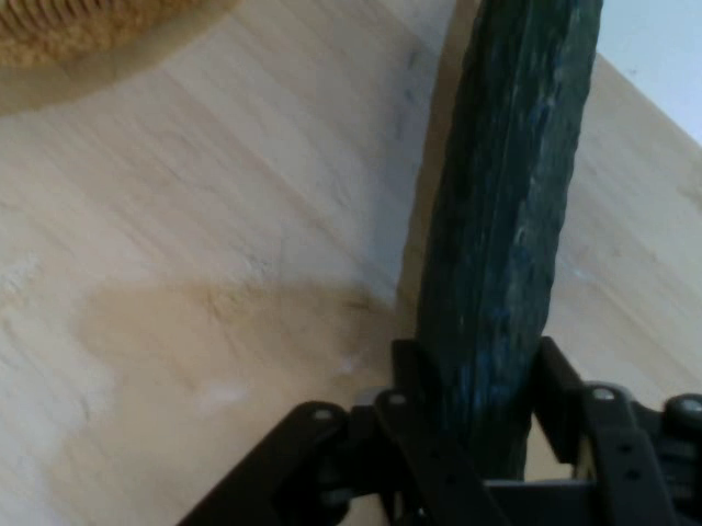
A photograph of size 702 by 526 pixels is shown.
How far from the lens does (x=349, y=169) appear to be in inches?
8.54

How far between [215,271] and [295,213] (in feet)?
0.102

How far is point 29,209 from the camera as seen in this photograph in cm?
20.1

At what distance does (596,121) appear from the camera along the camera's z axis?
233 mm

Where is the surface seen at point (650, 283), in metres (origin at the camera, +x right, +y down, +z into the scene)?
(0.100, 0.007, 0.224)

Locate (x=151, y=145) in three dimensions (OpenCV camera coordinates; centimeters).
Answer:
(-6.3, -3.7, 21.0)

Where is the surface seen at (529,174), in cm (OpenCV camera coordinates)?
(4.2, -2.1, 15.9)

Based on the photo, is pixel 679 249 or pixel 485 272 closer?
pixel 485 272

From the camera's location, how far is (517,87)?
0.161 meters

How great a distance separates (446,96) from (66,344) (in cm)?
14.4

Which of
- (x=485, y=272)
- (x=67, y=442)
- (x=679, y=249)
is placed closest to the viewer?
(x=485, y=272)

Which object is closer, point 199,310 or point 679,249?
point 199,310

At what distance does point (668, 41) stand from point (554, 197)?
0.121 meters

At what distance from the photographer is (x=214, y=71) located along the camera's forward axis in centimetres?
21.8

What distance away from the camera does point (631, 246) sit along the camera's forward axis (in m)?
0.225

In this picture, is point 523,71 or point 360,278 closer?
point 523,71

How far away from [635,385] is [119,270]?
0.545ft

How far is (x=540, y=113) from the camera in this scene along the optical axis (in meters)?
0.160

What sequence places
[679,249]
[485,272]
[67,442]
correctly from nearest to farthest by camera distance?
1. [485,272]
2. [67,442]
3. [679,249]

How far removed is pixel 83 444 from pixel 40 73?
0.377 feet

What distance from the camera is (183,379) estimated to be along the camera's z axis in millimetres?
197

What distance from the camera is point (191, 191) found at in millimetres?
209
